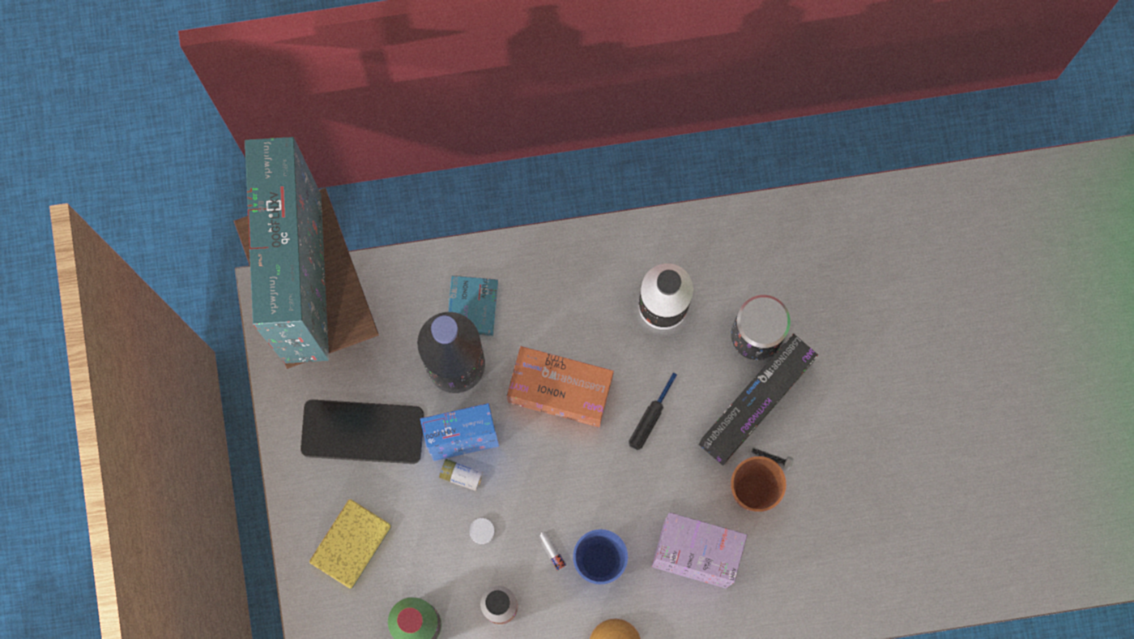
### Estimate the camera's range to the bottle near [665, 296].
Close to 10 feet.

### I'm wondering how far the box near [475, 301] is from the surface at [952, 409].
The distance is about 2 feet.

### How far away does the box near [475, 301] sit from the point where this was shot?
Approximately 10 feet.

### Measure the straight-line distance from the can near [760, 327] to the surface at [334, 449].
My estimate is 2 feet.

### Quick one: the surface at [16, 345] or the surface at [334, 449], which is farther out from the camera?
Farther: the surface at [16, 345]

### What's the as-the-crow-flies distance from the bottle near [665, 296] to the surface at [165, 529]?
About 2 feet.

